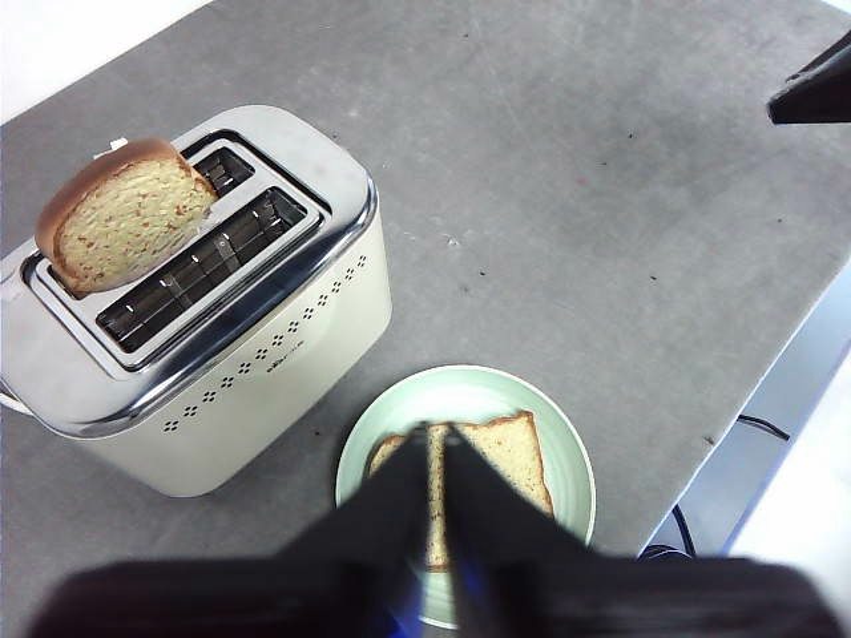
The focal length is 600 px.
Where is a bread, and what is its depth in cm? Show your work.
Pixel: (137, 202)
Edge pixels: (54, 272), (186, 162)
Apparent size = √((186 - 54)² + (272 - 162)²) = 172 px
Physical size ≈ 10.1 cm
Distance = focal length · physical size / apparent size = 600 · 10.1 / 172 = 35.2 cm
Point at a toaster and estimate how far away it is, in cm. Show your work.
Pixel: (173, 372)
Edge pixels: (40, 420), (375, 189)
Apparent size = √((375 - 40)² + (420 - 189)²) = 407 px
Physical size ≈ 23.8 cm
Distance = focal length · physical size / apparent size = 600 · 23.8 / 407 = 35.1 cm
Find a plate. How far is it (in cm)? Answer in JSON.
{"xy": [450, 392], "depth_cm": 51.5}
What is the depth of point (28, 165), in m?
0.650
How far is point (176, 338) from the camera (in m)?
0.346
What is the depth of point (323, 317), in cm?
41.5
